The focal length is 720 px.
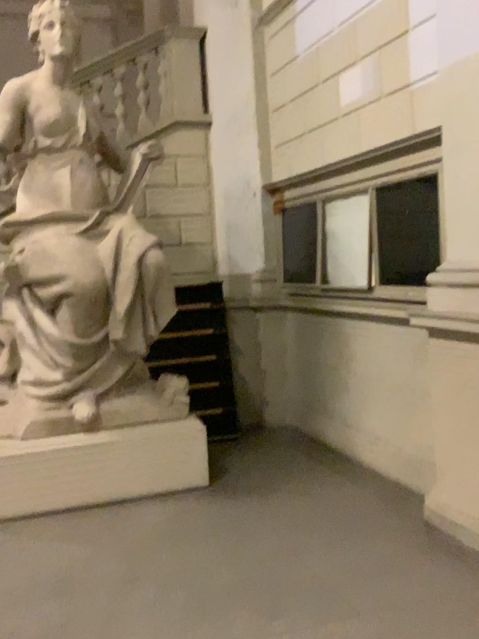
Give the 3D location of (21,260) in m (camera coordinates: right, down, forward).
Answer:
(-1.49, -0.40, 4.95)

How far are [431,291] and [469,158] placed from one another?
775 mm

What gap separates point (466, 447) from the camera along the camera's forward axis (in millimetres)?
4117

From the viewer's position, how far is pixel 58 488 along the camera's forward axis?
494 cm

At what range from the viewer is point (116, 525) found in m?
4.57

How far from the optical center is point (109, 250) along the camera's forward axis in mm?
4935

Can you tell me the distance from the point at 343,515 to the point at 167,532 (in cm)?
109

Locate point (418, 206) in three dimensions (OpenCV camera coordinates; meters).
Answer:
(1.19, -0.75, 4.79)

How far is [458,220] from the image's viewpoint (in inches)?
163

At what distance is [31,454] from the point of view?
4879mm

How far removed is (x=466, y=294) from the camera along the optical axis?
396cm

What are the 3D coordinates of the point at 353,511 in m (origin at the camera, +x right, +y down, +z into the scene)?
(0.72, 1.20, 4.59)

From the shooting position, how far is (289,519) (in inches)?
178

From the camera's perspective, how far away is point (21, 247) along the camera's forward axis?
4949 millimetres
